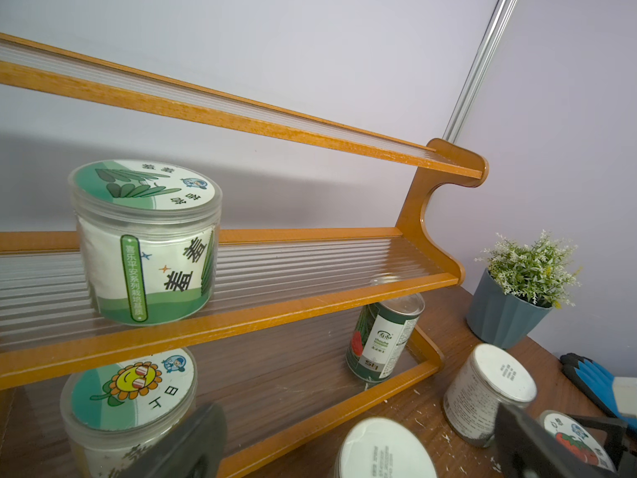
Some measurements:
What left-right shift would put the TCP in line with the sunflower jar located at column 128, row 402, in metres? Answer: left by 0.165
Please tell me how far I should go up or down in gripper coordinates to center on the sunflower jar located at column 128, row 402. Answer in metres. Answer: down by 0.096
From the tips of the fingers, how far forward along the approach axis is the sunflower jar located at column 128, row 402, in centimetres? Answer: 7.2
